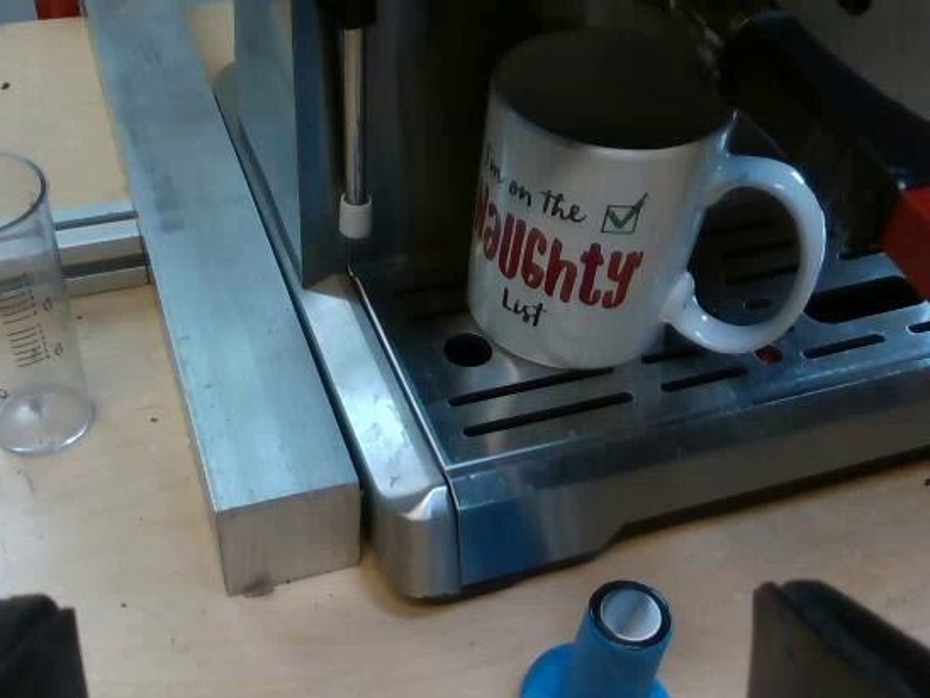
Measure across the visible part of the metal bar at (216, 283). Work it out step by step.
Physical size ≈ 5.0 cm
Opposite edges: (159, 298), (278, 269)
Size in pixels = √((278 − 159)² + (298 − 269)²) = 122 px
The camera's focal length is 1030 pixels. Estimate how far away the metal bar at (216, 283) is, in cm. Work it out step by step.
Depth = focal length × physical size / size in pixels = 1030 × 5.0 / 122 = 42.2 cm
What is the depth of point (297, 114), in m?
0.37
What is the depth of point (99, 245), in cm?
46.9
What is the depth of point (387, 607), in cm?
37.8
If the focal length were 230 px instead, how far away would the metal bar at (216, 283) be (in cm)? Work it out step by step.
Depth = focal length × physical size / size in pixels = 230 × 5.0 / 122 = 9.4 cm
